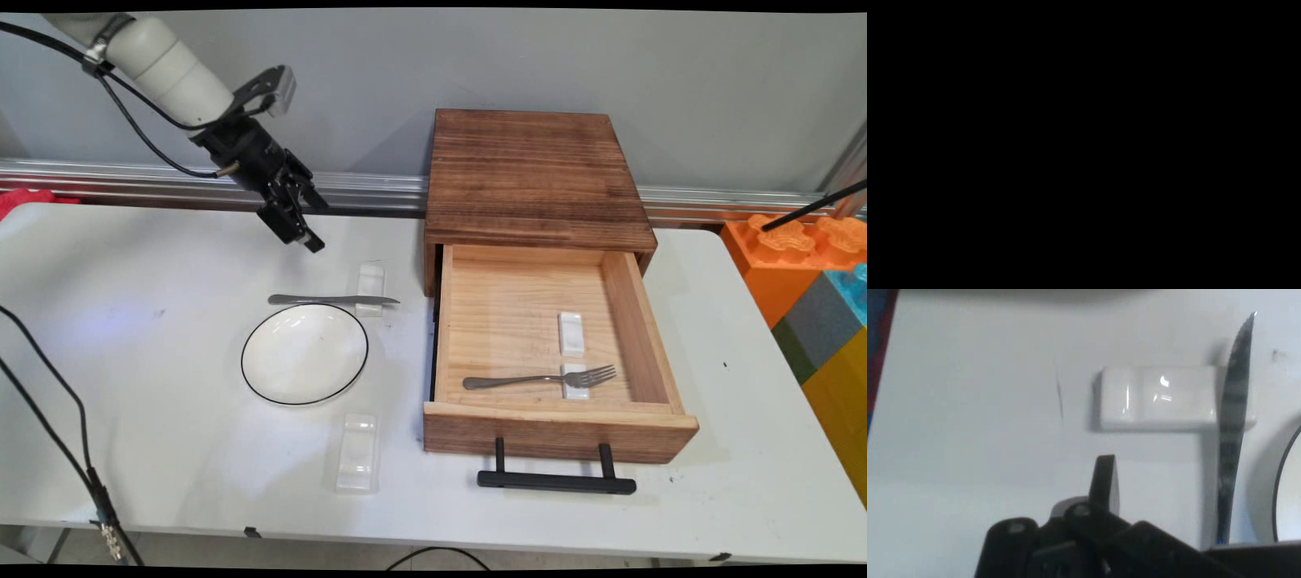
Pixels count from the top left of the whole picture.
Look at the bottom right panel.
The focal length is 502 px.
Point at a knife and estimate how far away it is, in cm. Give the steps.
Position in the image: (1231, 429)
Endpoints: (1219, 427), (1245, 429)
Apparent size = sqrt((1245 - 1219)^2 + (429 - 427)^2) = 26 px
True size: about 1.7 cm
Depth = focal length * true size / apparent size = 502 * 1.7 / 26 = 32.8 cm
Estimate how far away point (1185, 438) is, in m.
0.346
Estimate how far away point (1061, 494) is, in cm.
33.6
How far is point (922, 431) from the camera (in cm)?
34.8
